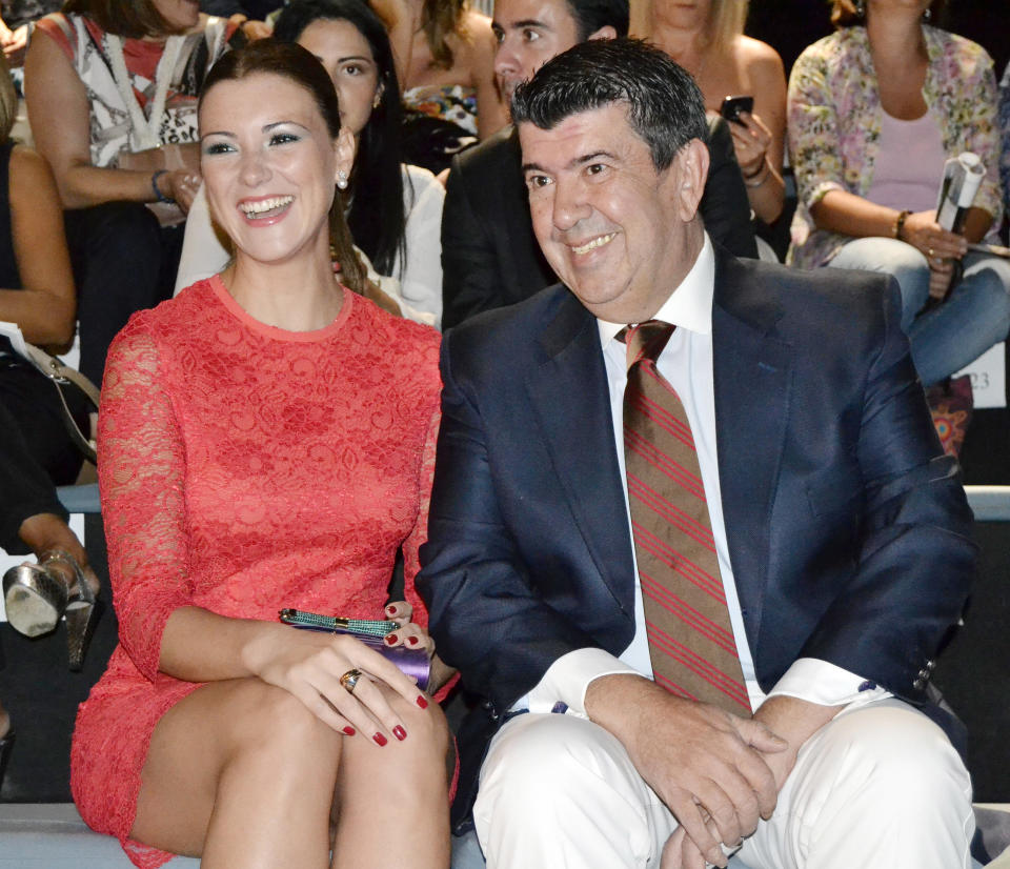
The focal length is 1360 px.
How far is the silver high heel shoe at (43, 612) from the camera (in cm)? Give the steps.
Edge pixels: (69, 554), (69, 668)
Real size parallel to the image plane ≈ 20.2 cm
Size in the image = 668 − 554 = 114 px
Distance from the camera = focal length × real size / size in the image = 1360 × 20.2 / 114 = 241.0 cm
